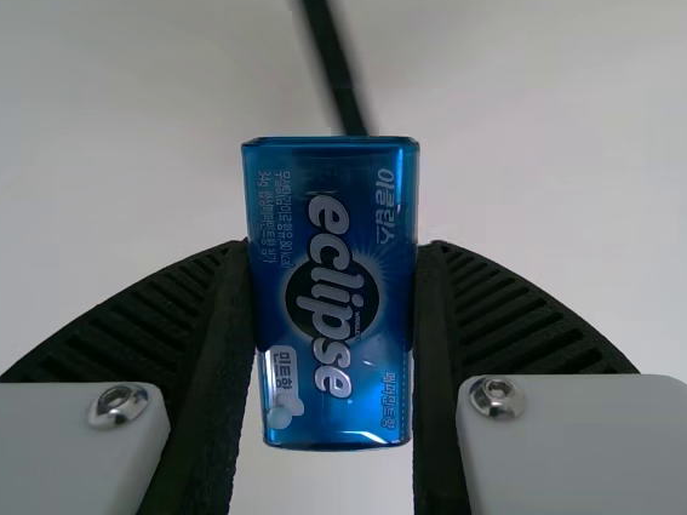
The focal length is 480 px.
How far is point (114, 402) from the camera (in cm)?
6.2
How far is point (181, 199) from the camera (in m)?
0.266
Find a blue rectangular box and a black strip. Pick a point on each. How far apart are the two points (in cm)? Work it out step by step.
Blue rectangular box: pixel (330, 200), depth ≈ 10.0 cm
Black strip: pixel (325, 35), depth ≈ 24.6 cm
Offset across the image ≈ 9.4 cm
Depth offset = 24.6 - 10.0 = 14.6 cm
Straight-line distance = √(offset across the image² + depth offset²) = √(9.4² + 14.6²) = 17.4 cm
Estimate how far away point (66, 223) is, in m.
0.276
